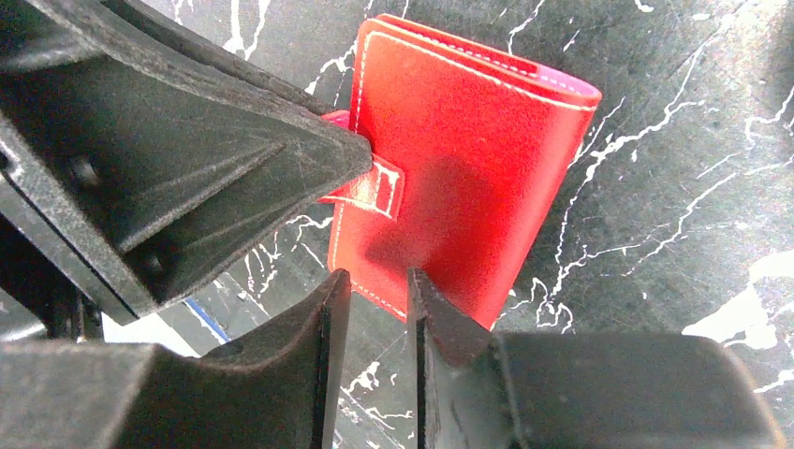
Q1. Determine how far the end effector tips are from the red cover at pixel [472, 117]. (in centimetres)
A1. around 6.7 cm

